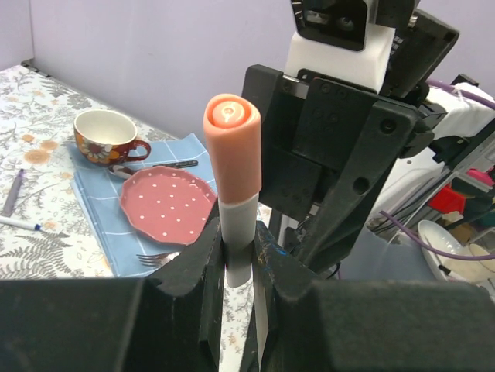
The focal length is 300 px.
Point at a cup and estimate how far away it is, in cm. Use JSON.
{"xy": [105, 135], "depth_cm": 61.2}
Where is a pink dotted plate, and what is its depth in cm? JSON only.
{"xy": [167, 203], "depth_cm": 59.3}
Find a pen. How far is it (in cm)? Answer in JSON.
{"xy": [12, 195], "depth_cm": 48.5}
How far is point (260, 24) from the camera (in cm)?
62.5
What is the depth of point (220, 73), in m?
0.699
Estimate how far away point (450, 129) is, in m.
0.375
